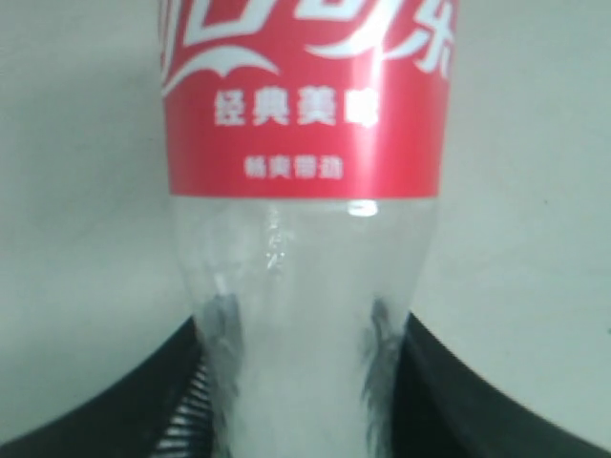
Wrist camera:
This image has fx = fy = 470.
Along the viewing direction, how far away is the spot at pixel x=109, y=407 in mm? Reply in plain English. Around 70 mm.
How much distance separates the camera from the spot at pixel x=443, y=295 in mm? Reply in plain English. Maybe 157 mm.
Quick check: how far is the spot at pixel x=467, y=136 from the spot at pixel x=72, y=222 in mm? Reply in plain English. I'd say 133 mm.
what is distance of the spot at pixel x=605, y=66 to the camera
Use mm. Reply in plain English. About 141 mm from the camera.
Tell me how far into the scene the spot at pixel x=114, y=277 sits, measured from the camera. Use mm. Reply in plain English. It's roughly 164 mm from the lens.
